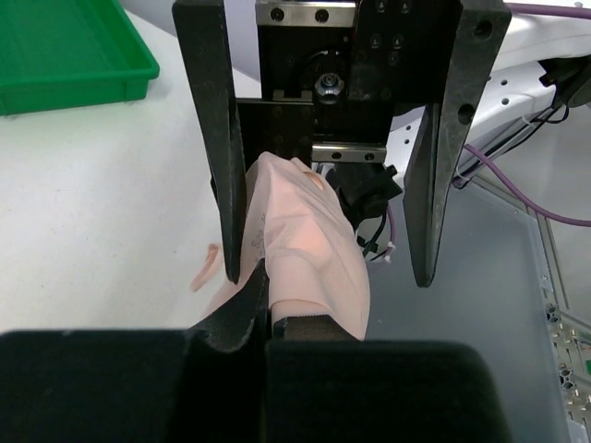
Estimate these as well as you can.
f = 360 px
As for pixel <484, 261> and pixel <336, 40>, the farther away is pixel <484, 261>.
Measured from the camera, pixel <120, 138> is 20 in away.
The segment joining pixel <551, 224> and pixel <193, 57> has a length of 37 in.
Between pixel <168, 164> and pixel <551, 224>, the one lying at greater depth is pixel <551, 224>.
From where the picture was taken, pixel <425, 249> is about 6 in away.
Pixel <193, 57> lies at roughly 6 in from the camera.
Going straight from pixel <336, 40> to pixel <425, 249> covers 4 in.
